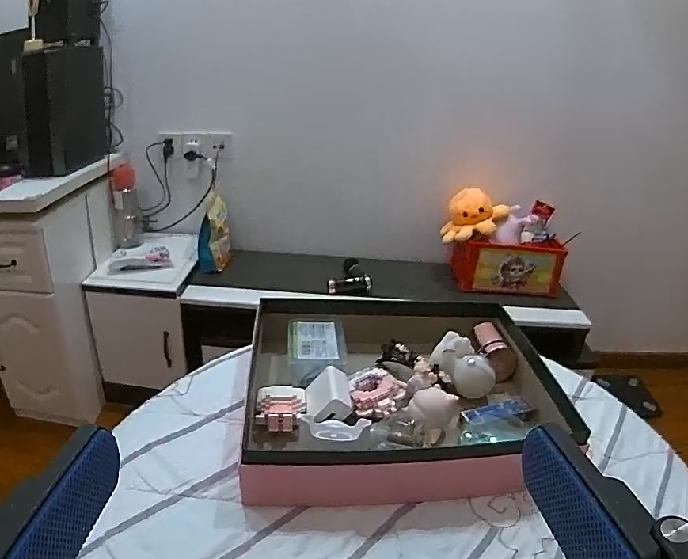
<question>In this picture, how far from the camera is point column 443, row 5?
(a) 129 cm (b) 71 cm</question>
<answer>(a) 129 cm</answer>
<question>Can you tell how far point column 556, row 294 is from the camera?
(a) 95 cm (b) 144 cm (c) 331 cm (d) 218 cm</question>
<answer>(b) 144 cm</answer>
<question>Looking at this photo, what's the depth of point column 257, row 408?
(a) 87 cm (b) 42 cm</question>
<answer>(b) 42 cm</answer>
<question>Check whether the distance from the camera to point column 578, row 162 is below 80 cm.
(a) Yes (b) No</question>
<answer>(b) No</answer>
<question>If you measured straight from point column 490, row 518 to point column 556, row 294 with a ruler, what would you get?
(a) 124 cm (b) 272 cm</question>
<answer>(a) 124 cm</answer>
<question>At what distance from the camera does point column 264, row 370 appear?
(a) 110 cm (b) 74 cm (c) 49 cm</question>
<answer>(c) 49 cm</answer>
<question>Depth-wise, which is further back, point column 490, row 518 or point column 141, row 96?
(a) point column 490, row 518 (b) point column 141, row 96</question>
<answer>(b) point column 141, row 96</answer>
